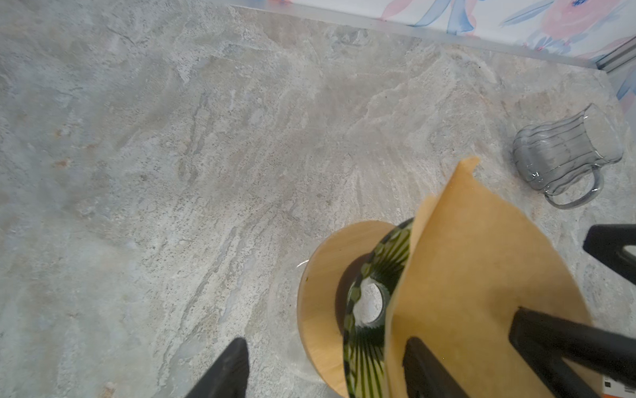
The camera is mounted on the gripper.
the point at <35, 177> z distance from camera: 9 inches
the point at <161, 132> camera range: 11 inches
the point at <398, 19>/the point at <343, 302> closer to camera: the point at <343, 302>
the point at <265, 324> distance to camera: 10 inches
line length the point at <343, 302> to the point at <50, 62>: 13 inches
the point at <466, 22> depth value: 18 inches
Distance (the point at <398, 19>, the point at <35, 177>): 20 inches
